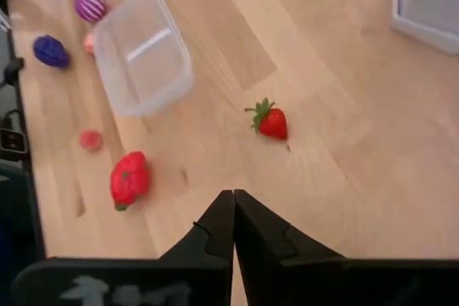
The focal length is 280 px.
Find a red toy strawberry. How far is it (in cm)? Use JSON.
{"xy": [131, 178], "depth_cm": 33.4}
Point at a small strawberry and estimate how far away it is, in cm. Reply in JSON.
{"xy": [269, 119], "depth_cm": 29.4}
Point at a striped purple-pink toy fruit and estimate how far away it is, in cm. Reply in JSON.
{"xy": [87, 13], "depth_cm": 45.8}
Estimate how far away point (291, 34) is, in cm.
33.0
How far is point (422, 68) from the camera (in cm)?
26.5
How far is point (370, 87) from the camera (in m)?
0.281
